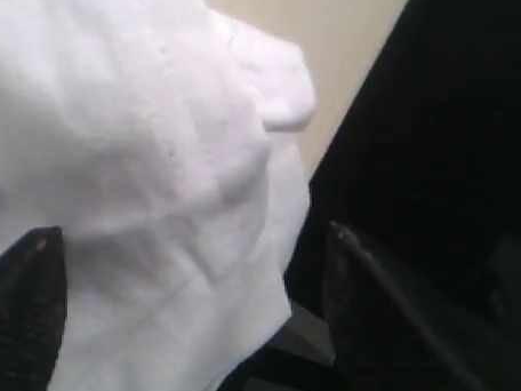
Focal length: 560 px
Operator: What two moves in the plane at right angles to the fingers would put the TCP in line with the T-shirt seen at x=56, y=97 in centimetres? No need to be exact. Answer in a sentence.
Robot: Slide 3 cm to the left and 3 cm up.
Operator: Along the gripper's forward direction, how far do the fingertips have left to the T-shirt seen at x=56, y=97 in centimetres? No need to be exact. Tell me briefly.
Robot: 2 cm from the fingertips.
